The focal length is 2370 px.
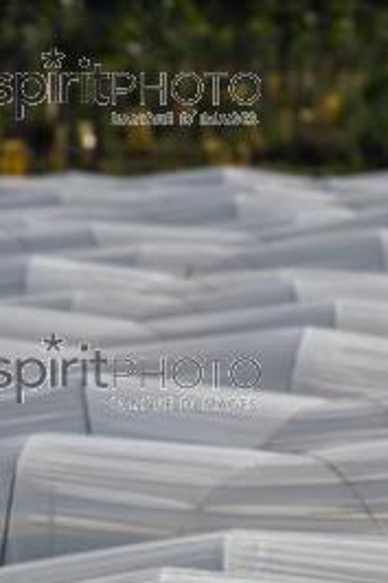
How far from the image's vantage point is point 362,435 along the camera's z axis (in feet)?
62.8

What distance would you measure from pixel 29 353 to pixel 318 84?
2862 cm

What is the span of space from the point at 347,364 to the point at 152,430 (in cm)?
298

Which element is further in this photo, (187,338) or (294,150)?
(294,150)

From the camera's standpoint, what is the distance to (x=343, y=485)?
56.2ft

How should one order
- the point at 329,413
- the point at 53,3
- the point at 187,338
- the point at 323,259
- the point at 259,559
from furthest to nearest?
the point at 53,3
the point at 323,259
the point at 187,338
the point at 329,413
the point at 259,559

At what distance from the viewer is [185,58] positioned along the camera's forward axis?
164 feet

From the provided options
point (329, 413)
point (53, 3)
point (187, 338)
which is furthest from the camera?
point (53, 3)

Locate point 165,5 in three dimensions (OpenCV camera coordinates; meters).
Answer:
(-0.57, -5.72, 47.73)

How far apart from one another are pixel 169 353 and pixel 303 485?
4.72 metres

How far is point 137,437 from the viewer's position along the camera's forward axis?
1954 centimetres

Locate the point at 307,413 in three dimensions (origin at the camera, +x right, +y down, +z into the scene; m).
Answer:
(0.94, 1.01, 19.58)

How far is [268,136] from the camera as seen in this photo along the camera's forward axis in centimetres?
5036

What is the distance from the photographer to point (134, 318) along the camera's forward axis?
25596 mm

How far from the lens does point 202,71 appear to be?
1969 inches

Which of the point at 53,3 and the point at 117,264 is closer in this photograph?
the point at 117,264

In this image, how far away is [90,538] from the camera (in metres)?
17.3

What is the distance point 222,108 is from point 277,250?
67.2ft

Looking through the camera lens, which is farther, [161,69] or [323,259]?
[161,69]

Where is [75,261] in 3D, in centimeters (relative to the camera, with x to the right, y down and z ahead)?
(-146, -36, 2924)

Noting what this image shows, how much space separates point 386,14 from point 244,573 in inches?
1365

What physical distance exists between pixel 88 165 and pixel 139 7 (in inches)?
136

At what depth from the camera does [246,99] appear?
160 ft
